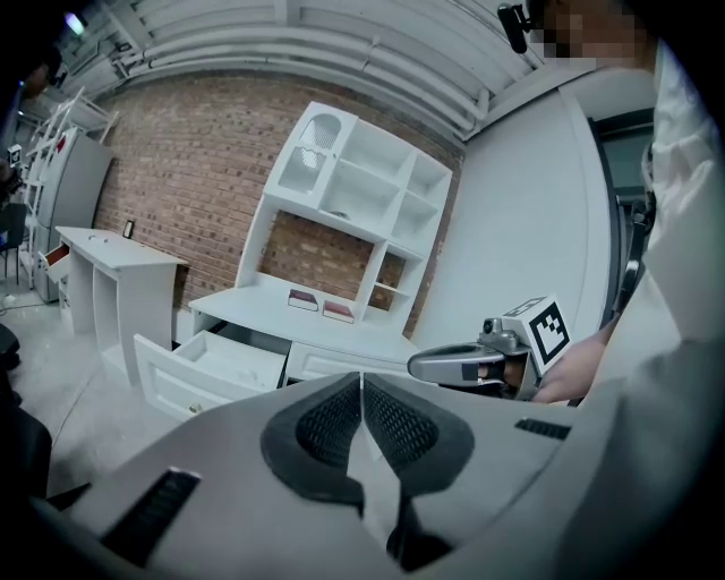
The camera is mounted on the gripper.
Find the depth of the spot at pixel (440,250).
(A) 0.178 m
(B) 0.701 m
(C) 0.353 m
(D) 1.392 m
(D)
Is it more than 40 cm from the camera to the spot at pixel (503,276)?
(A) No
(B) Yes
(B)
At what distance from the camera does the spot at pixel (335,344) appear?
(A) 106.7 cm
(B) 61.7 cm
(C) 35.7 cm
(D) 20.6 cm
(B)
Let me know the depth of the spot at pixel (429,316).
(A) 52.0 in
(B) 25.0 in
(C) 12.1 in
(A)
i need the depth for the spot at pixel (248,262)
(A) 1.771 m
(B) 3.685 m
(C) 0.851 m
(C)
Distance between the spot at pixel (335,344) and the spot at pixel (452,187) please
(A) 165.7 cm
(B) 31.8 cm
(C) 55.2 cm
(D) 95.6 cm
(A)
